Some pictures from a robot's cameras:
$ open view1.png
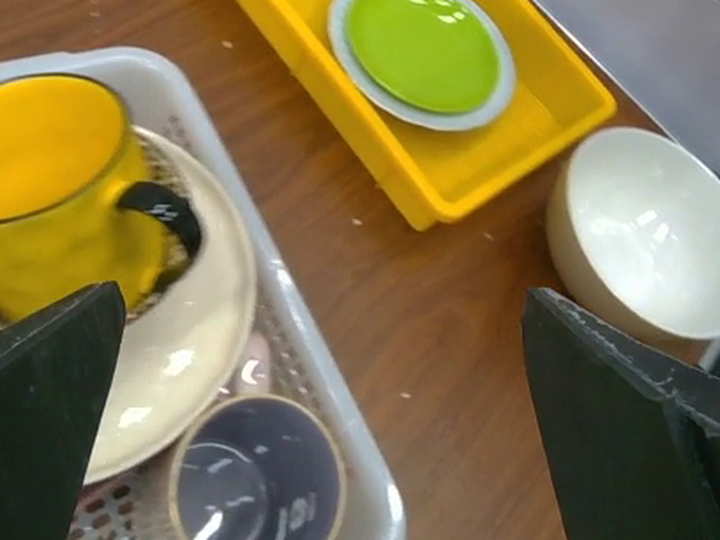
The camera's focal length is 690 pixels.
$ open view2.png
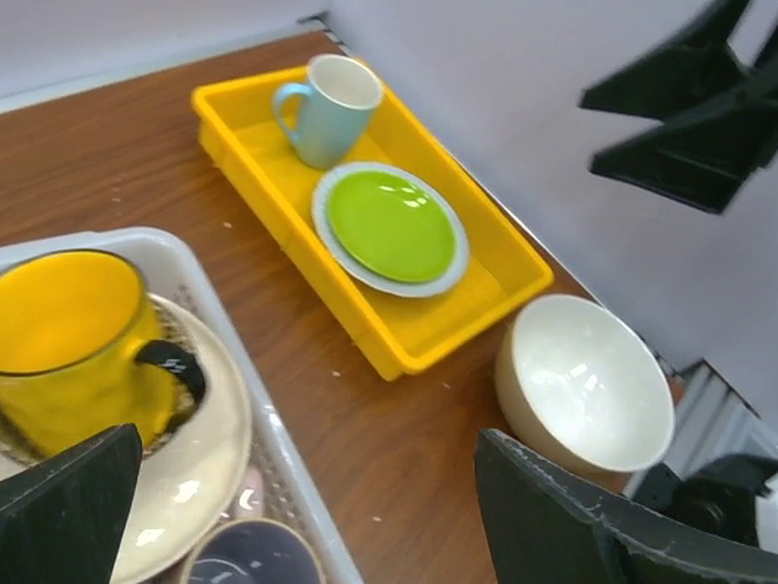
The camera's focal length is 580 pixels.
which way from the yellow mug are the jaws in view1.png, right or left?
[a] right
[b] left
a
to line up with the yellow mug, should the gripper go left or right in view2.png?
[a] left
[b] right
a
